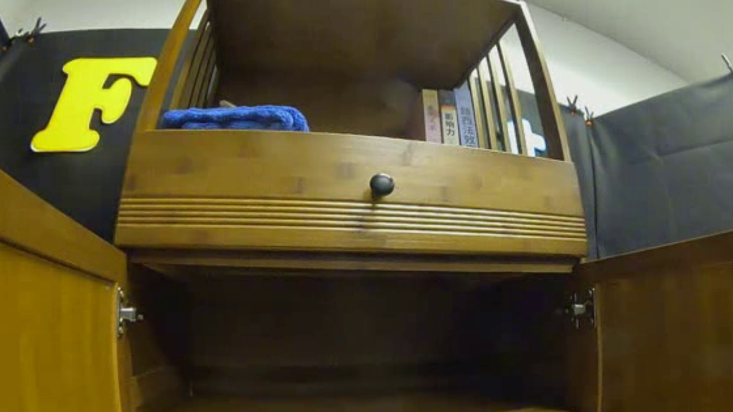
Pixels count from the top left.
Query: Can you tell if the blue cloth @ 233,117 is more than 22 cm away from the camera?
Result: Yes.
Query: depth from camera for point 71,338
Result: 25 cm.
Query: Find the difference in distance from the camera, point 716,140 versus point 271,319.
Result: 21 cm.
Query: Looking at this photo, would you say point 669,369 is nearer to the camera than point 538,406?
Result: Yes.
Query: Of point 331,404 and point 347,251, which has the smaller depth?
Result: Point 347,251.
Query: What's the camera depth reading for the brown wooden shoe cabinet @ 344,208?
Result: 45 cm.
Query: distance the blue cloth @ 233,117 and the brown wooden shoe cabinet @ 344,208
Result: 21 cm.
